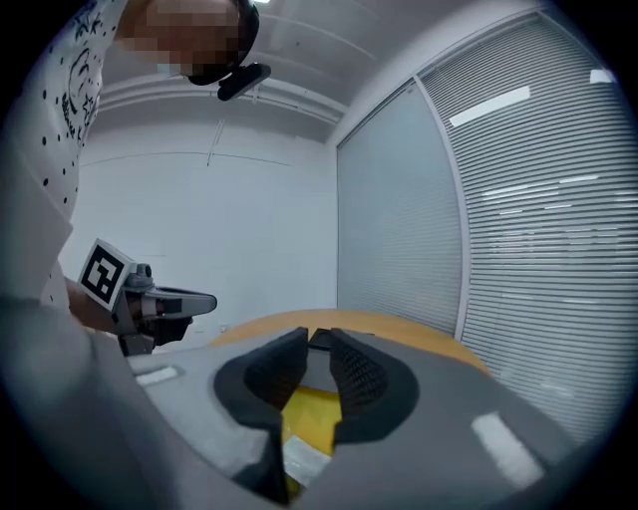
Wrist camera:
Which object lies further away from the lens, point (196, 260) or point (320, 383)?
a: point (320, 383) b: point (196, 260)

b

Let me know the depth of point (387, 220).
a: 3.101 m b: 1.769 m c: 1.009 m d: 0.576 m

c

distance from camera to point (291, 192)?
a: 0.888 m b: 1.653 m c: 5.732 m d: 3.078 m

b

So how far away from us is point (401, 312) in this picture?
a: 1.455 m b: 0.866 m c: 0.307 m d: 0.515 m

b

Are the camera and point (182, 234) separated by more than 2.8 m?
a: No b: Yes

a

